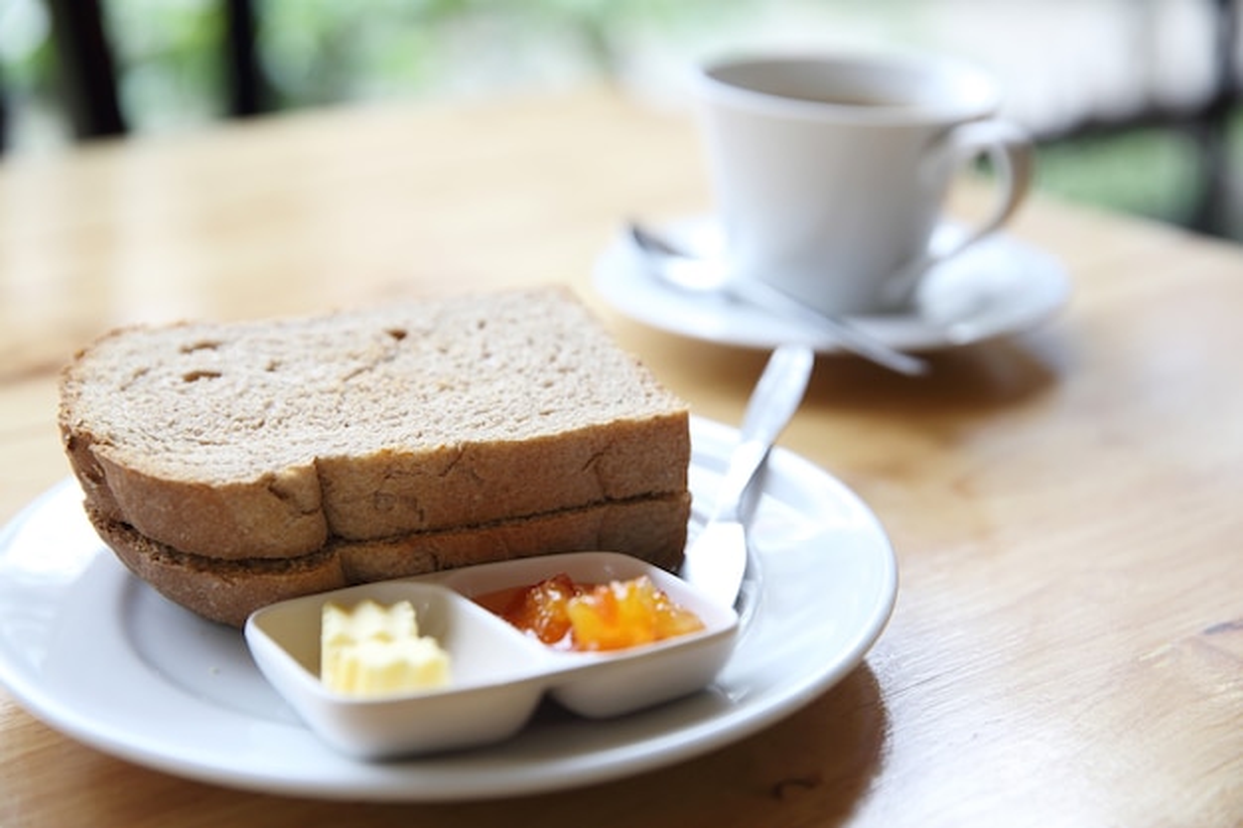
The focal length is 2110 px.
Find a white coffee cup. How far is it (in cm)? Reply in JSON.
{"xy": [850, 171], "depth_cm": 61.6}
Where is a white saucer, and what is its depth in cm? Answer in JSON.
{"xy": [944, 296], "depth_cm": 65.0}
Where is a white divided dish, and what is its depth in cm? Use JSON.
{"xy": [485, 660], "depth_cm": 43.4}
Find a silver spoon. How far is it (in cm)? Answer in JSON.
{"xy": [761, 298], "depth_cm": 63.2}
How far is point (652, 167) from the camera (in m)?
0.812
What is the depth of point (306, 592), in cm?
45.9
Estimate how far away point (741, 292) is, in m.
0.638
